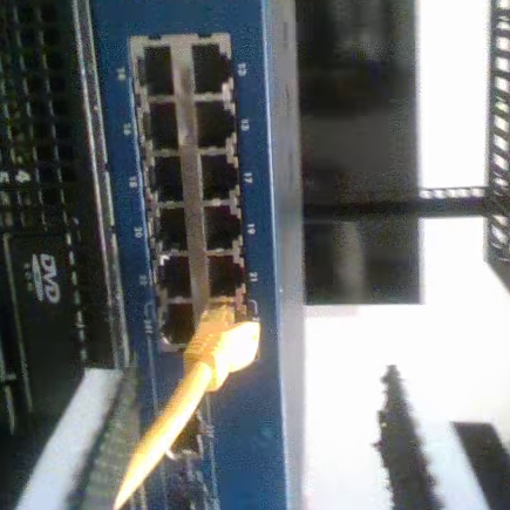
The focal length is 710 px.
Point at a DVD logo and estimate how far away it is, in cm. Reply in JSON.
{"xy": [42, 263], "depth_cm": 18.7}
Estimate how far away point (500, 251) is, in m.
0.566
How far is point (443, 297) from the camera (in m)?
2.938
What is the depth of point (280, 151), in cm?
21.3
